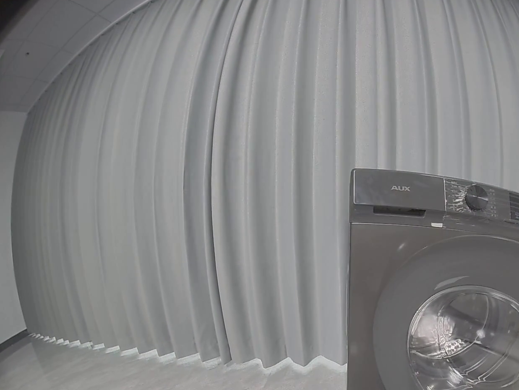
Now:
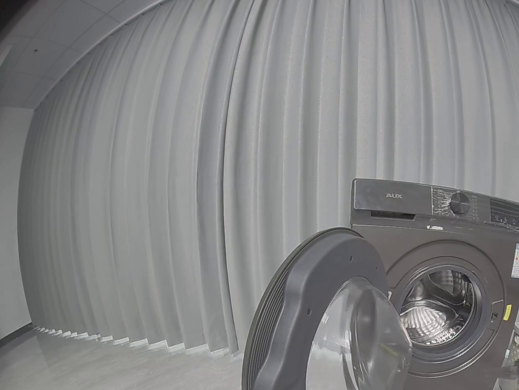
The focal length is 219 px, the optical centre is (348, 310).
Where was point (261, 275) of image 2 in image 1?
[253, 280]
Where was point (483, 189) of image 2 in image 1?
[497, 184]
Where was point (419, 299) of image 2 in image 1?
[426, 305]
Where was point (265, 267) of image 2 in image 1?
[257, 272]
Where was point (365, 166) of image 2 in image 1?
[365, 160]
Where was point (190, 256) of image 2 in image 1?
[178, 260]
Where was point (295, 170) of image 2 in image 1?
[288, 165]
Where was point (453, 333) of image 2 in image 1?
[463, 342]
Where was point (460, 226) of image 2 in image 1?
[477, 224]
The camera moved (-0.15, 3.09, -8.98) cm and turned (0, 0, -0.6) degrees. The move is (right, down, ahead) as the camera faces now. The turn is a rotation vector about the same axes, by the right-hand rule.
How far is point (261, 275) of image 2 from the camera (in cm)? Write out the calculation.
Match in image 1: (253, 280)
Lens distortion: small
Without the rotation = (253, 280) rotated by (0, 0, 0.6) degrees = (253, 279)
Disparity in x = 253 - 261 = -8 px, too small to triangulate
Estimated depth ≈ 108.4 cm
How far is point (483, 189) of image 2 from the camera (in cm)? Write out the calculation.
Match in image 1: (497, 184)
Lens distortion: too large to triangulate
Estimated depth ≈ 98.1 cm
